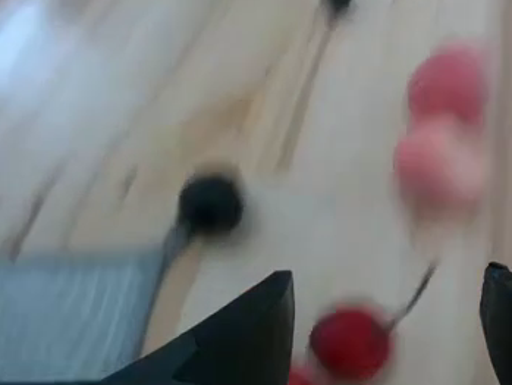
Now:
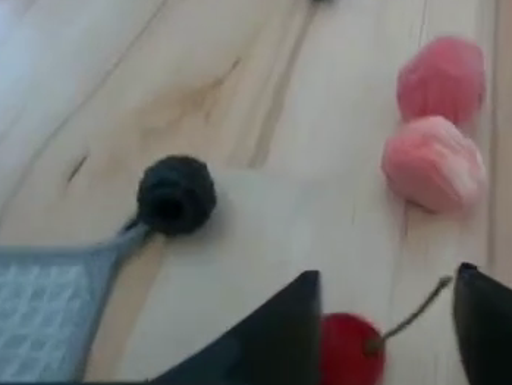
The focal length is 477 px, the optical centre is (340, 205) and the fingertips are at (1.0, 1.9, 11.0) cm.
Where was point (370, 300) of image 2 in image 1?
[381, 293]
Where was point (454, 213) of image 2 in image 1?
[459, 211]
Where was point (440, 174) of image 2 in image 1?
[446, 175]
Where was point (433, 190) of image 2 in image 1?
[440, 191]
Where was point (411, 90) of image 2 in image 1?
[420, 97]
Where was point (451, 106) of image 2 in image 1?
[457, 111]
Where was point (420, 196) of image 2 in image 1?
[428, 196]
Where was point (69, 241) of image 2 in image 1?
[124, 247]
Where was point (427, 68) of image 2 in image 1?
[434, 76]
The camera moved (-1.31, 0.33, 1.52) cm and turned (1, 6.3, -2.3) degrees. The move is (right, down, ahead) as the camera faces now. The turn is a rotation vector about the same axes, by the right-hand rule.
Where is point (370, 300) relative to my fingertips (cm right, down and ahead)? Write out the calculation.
In image 1: (381, 293)
Lens distortion: small
Corrected for the turn = (381, 293) rotated by (-1, -6.3, 2.3) degrees = (325, 302)
Shift in x = 325 − 370 = -45 px
Pixels from centre = 325 − 340 = -15 px
Depth = (focal length × move right − pixels from centre × move ahead) ÷ shift = (477 × (-1.31) − (-15) × 1.52) ÷ (-45) = (-624.87 − (-22.8)) ÷ (-45) = -602.07 ÷ (-45) = 13.4 cm
Right of the camera = (x − centre x) × depth ÷ focal length = (370 − 340) × 13.4 ÷ 477 = 0.8 cm
Down from the camera = (y − centre y) × depth ÷ focal length = (300 − 205) × 13.4 ÷ 477 = 2.7 cm
Offset = (right, down, depth) − fingertips = (0.8, 2.7, 13.4) − (1.0, 1.9, 11.0) = (-0.2, 0.8, 2.4) cm
Would the fingertips close on that exact spot? no
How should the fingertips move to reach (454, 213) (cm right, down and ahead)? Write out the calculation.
In image 1: (459, 211)
Lens distortion: small
Corrected for the turn = (459, 211) rotated by (-1, -6.3, 2.3) degrees = (404, 223)
Shift in x = 404 − 454 = -50 px
Pixels from centre = 404 − 340 = 64 px
Depth = (focal length × move right − pixels from centre × move ahead) ÷ shift = (477 × (-1.31) − 64 × 1.52) ÷ (-50) = (-624.87 − 97.28) ÷ (-50) = -722.15 ÷ (-50) = 14.4 cm
Right of the camera = (x − centre x) × depth ÷ focal length = (454 − 340) × 14.4 ÷ 477 = 3.4 cm
Down from the camera = (y − centre y) × depth ÷ focal length = (213 − 205) × 14.4 ÷ 477 = 0.2 cm
Offset = (right, down, depth) − fingertips = (3.4, 0.2, 14.4) − (1.0, 1.9, 11.0) = (2.4, -1.7, 3.4) cm
Would the fingertips close on that exact spot? no
